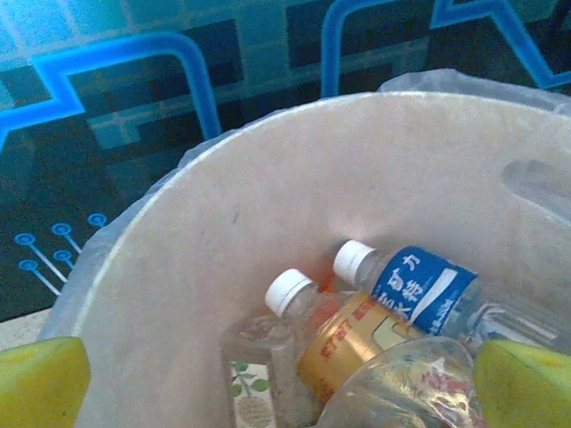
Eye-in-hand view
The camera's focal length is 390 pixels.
Q: Say the depth of the spot at pixel [176, 411]. No need to be exact.
A: 0.18 m
Q: The spot at pixel [374, 246] is less than 0.1 m from camera, true? Return a boolean.
A: false
Q: How far back from the lens is the spot at pixel [52, 280]? No need to be exact.
A: 0.44 m
